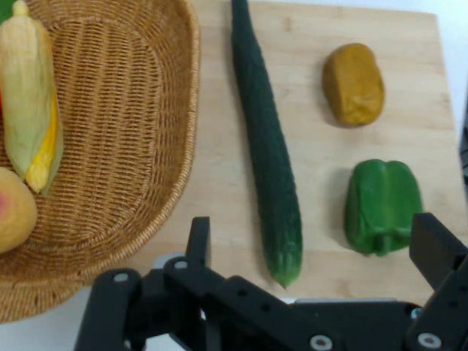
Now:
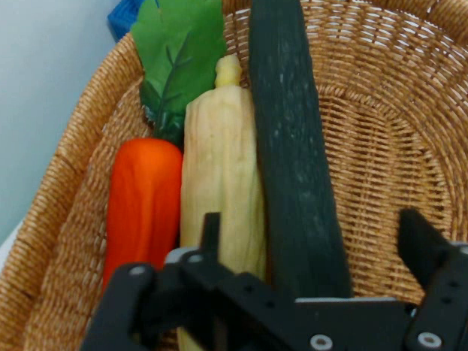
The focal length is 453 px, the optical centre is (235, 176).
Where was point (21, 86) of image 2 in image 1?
out of view
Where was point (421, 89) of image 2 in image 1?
[142, 12]
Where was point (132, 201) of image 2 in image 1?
out of view
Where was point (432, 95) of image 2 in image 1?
[148, 15]
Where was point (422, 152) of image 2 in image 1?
[146, 47]
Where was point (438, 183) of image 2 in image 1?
[155, 63]
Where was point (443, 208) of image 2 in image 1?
[157, 76]
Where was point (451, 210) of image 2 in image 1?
[161, 76]
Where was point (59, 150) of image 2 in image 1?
out of view
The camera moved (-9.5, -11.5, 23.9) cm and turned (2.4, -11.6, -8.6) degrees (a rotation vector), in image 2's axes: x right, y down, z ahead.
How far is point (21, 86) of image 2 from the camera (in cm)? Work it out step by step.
Match in image 1: out of view, so can't triangulate
Estimated depth ≈ 46.0 cm
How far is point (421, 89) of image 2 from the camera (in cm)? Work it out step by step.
Match in image 1: (142, 12)
Lens distortion: small
Without the rotation = (142, 12) rotated by (-2.4, 11.6, 8.6) degrees = (259, 31)
Disparity in x = 259 − 421 = -162 px
Pixels from centre = 259 − 235 = 24 px
Depth = (focal length × move right − pixels from centre × move ahead) ÷ disparity = (453 × (-9.5) − 24 × 23.9) ÷ (-162) = (-4303.5 − 573.6) ÷ (-162) = -4877.1 ÷ (-162) = 30.1 cm
